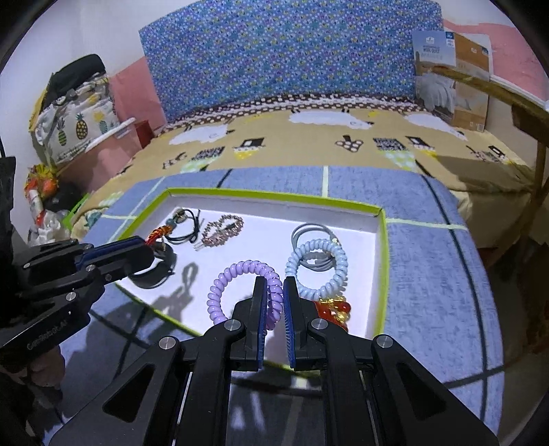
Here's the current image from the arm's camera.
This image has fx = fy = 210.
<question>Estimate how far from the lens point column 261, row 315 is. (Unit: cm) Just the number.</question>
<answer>8.7</answer>
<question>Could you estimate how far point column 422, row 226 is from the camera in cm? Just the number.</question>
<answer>19.1</answer>
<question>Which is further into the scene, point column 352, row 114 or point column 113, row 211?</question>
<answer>point column 352, row 114</answer>
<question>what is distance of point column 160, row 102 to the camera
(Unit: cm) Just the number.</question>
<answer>112.7</answer>
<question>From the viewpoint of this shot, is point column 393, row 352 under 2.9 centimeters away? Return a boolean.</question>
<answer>false</answer>
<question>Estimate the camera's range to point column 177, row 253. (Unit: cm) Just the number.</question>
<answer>22.0</answer>
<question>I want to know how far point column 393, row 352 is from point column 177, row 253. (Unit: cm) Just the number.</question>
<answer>22.2</answer>
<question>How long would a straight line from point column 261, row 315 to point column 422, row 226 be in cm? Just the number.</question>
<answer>20.3</answer>
